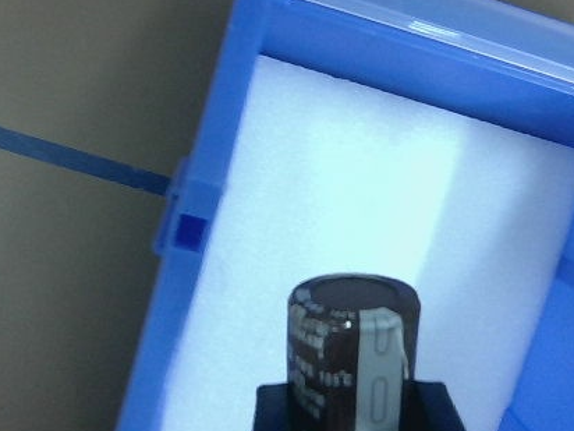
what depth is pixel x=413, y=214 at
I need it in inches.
13.1

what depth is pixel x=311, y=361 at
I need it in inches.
5.5

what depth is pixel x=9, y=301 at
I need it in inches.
12.9

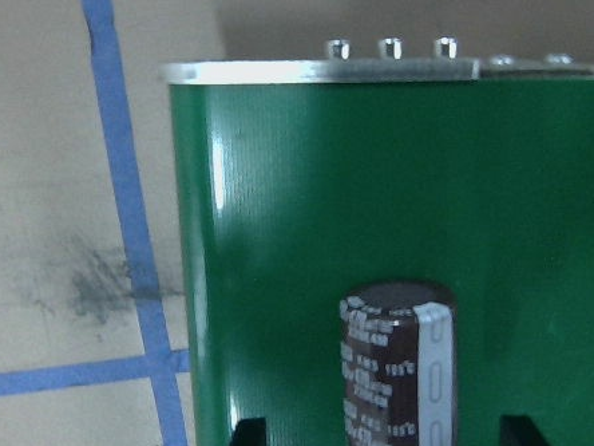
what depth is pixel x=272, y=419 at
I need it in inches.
6.9

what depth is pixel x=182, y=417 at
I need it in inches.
10.3

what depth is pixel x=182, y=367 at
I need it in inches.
10.1

